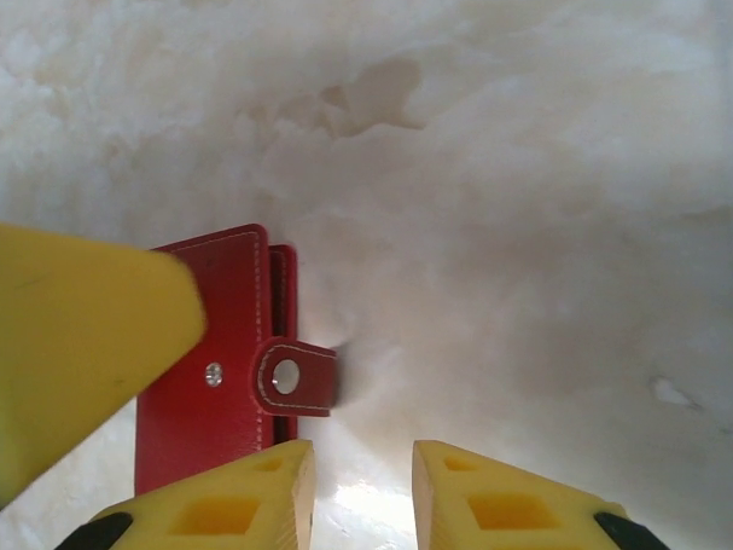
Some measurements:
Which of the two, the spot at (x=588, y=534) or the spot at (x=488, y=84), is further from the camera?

The spot at (x=488, y=84).

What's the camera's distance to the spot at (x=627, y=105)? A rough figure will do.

0.13 m.

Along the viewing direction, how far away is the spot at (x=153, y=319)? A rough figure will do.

0.07 m.

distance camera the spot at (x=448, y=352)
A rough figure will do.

0.15 m.

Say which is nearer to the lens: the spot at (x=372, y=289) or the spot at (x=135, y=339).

The spot at (x=135, y=339).

